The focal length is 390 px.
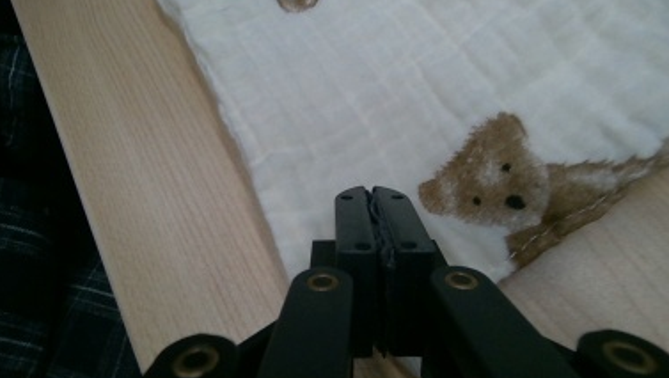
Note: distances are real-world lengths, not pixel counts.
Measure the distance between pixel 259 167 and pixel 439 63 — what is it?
75 mm

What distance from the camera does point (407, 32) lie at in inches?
5.83

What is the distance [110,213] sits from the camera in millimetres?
134

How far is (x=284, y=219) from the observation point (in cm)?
11.3

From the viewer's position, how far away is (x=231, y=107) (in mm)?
145

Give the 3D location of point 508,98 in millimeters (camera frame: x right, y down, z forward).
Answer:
(59, -31, 131)

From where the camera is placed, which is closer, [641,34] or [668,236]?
[668,236]

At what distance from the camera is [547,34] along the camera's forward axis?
139mm

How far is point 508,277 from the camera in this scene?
3.65 inches

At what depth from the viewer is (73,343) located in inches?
8.18

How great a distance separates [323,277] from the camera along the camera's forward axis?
70 millimetres

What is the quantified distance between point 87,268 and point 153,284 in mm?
139

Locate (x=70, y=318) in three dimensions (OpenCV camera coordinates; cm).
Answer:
(-14.7, 7.2, 21.4)

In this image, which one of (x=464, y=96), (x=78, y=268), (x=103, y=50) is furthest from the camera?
(x=78, y=268)

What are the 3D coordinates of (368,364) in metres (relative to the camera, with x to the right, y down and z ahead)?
(0.009, 0.048, 0.105)

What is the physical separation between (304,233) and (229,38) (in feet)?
0.327

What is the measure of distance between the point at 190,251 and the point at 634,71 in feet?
0.518

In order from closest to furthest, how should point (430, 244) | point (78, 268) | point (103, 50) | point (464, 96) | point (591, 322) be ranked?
point (430, 244), point (591, 322), point (464, 96), point (103, 50), point (78, 268)

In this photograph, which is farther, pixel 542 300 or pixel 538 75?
pixel 538 75

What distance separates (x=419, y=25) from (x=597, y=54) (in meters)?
0.063

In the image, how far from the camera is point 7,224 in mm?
208

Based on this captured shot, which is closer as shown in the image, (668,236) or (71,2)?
(668,236)

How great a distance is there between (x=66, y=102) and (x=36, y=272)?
0.358ft
